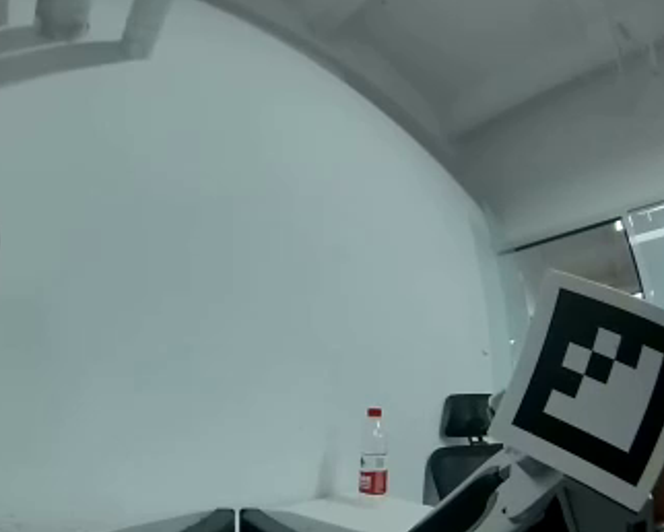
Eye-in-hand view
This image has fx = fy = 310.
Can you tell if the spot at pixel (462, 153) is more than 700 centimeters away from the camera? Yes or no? no
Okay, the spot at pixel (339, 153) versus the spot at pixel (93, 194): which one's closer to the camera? the spot at pixel (93, 194)
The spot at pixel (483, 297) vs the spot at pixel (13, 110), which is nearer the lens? the spot at pixel (13, 110)
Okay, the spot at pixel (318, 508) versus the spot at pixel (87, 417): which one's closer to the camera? the spot at pixel (87, 417)
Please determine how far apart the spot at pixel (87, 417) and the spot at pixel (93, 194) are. 43.3 centimeters
